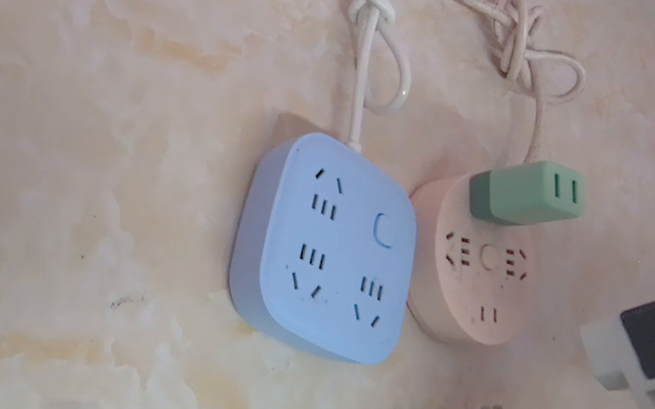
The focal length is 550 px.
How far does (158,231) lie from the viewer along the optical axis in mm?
249

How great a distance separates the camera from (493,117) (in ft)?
1.49

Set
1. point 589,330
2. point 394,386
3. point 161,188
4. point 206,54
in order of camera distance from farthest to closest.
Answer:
point 394,386
point 589,330
point 206,54
point 161,188

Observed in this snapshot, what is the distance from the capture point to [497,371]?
41.2 cm

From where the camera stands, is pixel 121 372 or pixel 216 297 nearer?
pixel 121 372

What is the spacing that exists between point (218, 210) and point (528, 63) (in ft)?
0.99

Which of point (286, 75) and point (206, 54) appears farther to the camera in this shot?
point (286, 75)

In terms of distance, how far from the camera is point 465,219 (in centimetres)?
36.2

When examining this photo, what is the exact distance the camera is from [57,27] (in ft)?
0.75

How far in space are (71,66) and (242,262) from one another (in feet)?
0.38

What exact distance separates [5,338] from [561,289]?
1.381ft

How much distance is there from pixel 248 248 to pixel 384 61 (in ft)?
0.56

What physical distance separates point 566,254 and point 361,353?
0.27 m

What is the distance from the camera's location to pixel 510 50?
443 millimetres

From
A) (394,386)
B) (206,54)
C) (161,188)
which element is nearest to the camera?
(161,188)

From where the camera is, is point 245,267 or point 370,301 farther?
point 370,301

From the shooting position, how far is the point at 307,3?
1.105 ft

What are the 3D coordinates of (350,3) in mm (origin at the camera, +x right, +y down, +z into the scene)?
(10, -117, 363)

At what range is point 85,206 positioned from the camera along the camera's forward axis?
0.23m

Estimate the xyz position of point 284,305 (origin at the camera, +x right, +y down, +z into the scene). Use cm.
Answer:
(-2.2, 4.4, 25.7)

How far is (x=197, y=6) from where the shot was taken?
282mm

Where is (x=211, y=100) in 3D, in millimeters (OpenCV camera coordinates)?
(-61, -50, 280)

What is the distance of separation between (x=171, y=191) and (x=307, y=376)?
0.12m
